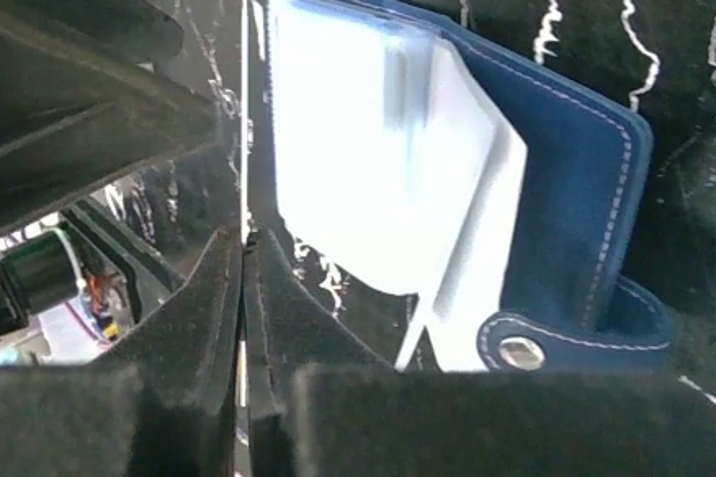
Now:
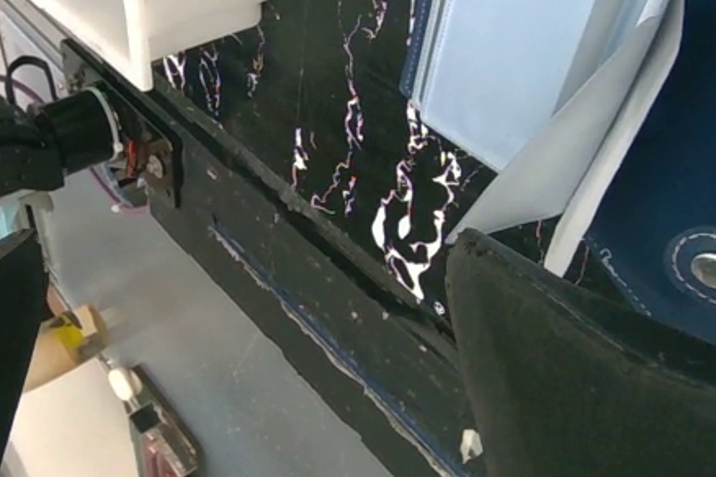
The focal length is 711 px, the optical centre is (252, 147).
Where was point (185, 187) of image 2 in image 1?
[143, 315]
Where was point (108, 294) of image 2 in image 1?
hidden
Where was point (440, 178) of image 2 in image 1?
[326, 281]
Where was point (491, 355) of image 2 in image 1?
on the gripper
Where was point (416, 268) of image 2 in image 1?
hidden
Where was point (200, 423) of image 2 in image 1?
out of view
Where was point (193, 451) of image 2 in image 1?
out of view
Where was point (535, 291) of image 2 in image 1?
on the gripper
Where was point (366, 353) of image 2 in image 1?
hidden
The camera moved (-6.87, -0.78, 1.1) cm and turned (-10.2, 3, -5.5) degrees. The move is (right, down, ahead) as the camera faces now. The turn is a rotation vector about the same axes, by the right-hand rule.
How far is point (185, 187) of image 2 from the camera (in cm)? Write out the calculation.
Match in image 1: (143, 315)
Lens distortion: small
Without the rotation = (143, 315) rotated by (10.2, -3, 5.5) degrees = (98, 174)
Shift in x = 98 - 185 = -87 px
Pixels from centre = 98 - 252 = -154 px
Depth = (focal length * move right - pixels from centre * move ahead) / shift = (711 * (-6.87) - (-154) * 1.1) / (-87) = (-4884.57 - (-169.4)) / (-87) = -4715.17 / (-87) = 54.2 cm
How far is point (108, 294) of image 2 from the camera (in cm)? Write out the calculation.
Match in image 1: hidden, so can't triangulate
Estimated depth ≈ 85.7 cm
